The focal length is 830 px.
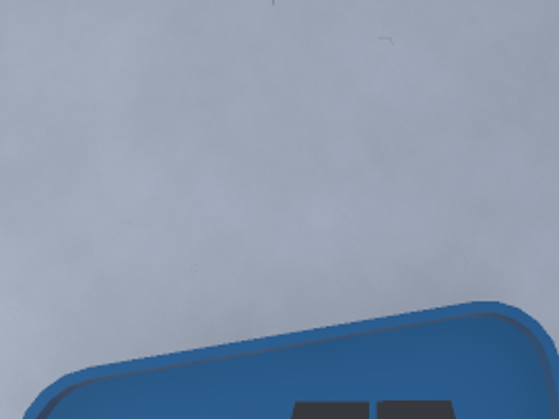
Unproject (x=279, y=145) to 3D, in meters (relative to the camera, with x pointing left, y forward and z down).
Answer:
(-0.001, 0.373, -0.028)

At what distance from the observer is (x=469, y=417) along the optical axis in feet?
1.114

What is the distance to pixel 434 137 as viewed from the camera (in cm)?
37.2

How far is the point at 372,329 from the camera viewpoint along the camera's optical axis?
1.103ft

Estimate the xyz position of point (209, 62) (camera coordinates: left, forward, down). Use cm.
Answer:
(3.1, 38.3, -6.6)

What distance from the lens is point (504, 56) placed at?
380 mm

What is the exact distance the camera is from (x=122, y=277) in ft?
1.186

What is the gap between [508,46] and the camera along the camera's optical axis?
1.251ft

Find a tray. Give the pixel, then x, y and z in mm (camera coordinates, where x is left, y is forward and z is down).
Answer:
(252,401), at (11, 345, 79)

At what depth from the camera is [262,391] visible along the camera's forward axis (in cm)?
34.5

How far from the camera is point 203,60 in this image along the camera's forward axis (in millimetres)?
384
